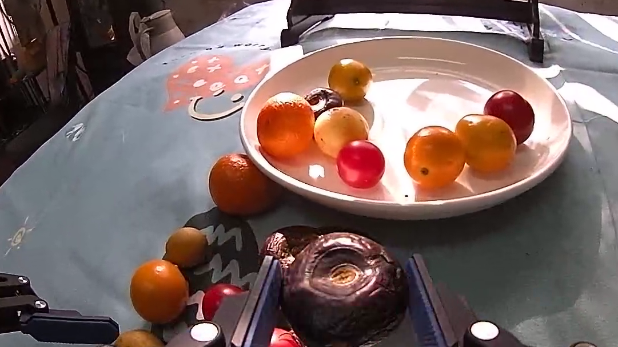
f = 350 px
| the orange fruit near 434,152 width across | 3.6 centimetres. |
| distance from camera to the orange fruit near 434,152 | 19.2 centimetres. |
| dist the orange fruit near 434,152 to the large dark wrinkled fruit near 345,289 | 11.0 centimetres. |
